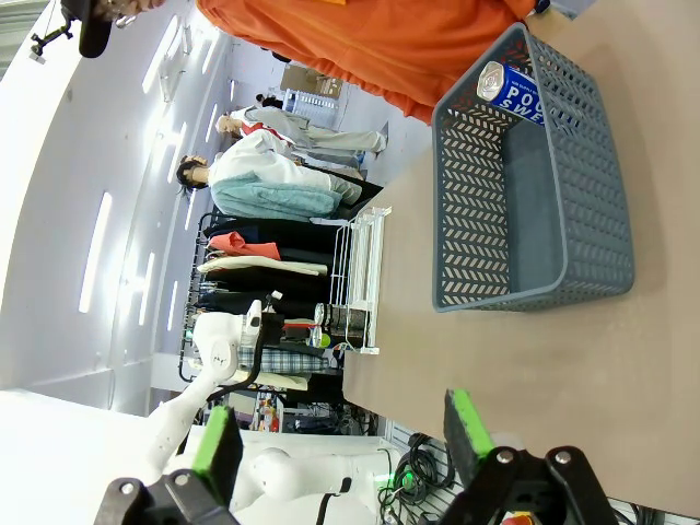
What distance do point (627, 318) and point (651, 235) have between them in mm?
94

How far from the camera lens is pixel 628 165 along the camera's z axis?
364 millimetres

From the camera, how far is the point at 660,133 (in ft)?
1.04

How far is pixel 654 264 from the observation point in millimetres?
328

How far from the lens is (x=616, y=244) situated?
0.35m

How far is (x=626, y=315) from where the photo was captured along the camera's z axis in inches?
14.18

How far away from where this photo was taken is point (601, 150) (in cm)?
36.4

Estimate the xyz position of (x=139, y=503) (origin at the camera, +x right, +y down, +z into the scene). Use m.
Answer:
(-0.051, 0.057, 0.079)

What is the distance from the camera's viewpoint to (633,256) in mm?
356

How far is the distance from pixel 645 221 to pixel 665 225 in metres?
0.03

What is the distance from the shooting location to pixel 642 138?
342 millimetres

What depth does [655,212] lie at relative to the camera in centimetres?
32.9

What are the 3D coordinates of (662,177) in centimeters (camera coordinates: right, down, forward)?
(33.8, -10.3, 31.9)

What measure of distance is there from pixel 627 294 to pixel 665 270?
5.9 cm

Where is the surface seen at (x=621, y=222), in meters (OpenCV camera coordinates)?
(0.302, -0.057, 0.359)
